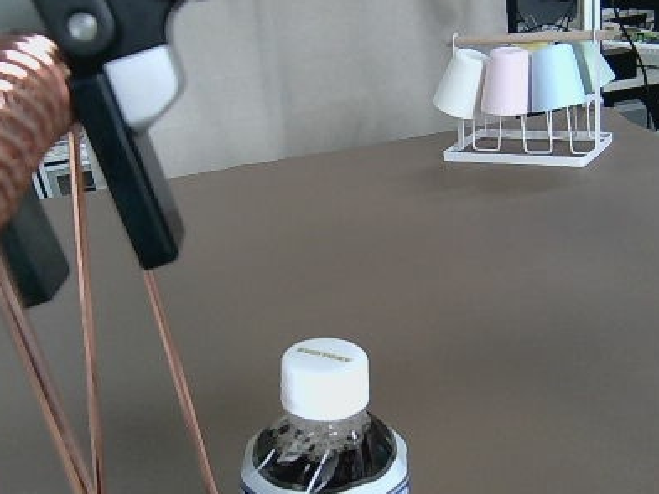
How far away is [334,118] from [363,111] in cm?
7.4

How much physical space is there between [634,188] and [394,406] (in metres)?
0.55

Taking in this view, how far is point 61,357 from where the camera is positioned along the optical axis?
788mm

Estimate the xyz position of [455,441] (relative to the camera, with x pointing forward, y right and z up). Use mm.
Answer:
(560, 93, -143)

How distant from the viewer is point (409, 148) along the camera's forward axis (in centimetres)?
133.4

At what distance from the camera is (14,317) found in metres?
0.12

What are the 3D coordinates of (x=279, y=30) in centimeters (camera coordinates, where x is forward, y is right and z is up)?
(190.6, -11.9, 51.6)

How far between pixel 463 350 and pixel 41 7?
1.926ft

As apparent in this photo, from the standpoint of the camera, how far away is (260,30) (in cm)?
190.1

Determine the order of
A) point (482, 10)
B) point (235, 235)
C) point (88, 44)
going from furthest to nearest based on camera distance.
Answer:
point (482, 10), point (235, 235), point (88, 44)

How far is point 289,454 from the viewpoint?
25.5cm

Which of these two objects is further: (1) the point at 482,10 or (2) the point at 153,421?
(1) the point at 482,10

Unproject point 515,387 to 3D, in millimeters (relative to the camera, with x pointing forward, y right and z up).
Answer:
(613, 150, -113)

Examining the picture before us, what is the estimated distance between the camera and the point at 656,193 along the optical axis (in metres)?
0.96

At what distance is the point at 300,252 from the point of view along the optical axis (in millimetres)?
963

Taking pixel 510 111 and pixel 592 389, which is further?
pixel 510 111

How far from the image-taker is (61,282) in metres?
0.15

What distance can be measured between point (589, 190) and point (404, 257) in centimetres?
29.0

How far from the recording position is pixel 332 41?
1.93 metres

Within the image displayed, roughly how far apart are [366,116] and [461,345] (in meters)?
1.37

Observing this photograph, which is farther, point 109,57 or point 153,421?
point 153,421

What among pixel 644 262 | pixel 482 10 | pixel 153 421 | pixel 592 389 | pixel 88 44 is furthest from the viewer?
pixel 482 10

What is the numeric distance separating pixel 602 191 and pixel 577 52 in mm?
238
